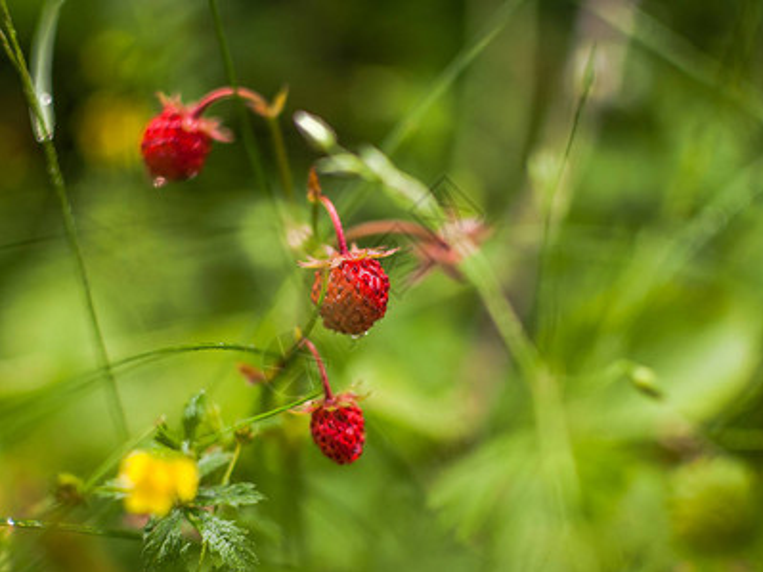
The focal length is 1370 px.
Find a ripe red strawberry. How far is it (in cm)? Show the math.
Position in the image: (178, 140)
Opposite edges: (153, 182), (207, 102)
Size in the image = √((207 - 153)² + (182 - 102)²) = 97 px
Real size ≈ 1.5 cm
Depth = focal length × real size / size in the image = 1370 × 1.5 / 97 = 21.2 cm
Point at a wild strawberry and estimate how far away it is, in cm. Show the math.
Position in the image: (347, 278)
Opposite edges: (312, 169), (362, 333)
Size in the image = √((362 - 312)² + (333 - 169)²) = 171 px
Real size ≈ 2.3 cm
Depth = focal length × real size / size in the image = 1370 × 2.3 / 171 = 18.4 cm
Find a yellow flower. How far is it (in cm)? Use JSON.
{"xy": [157, 483], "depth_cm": 17.4}
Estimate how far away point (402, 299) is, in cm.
29.2
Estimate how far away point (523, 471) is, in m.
0.26
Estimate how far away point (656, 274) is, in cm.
27.4
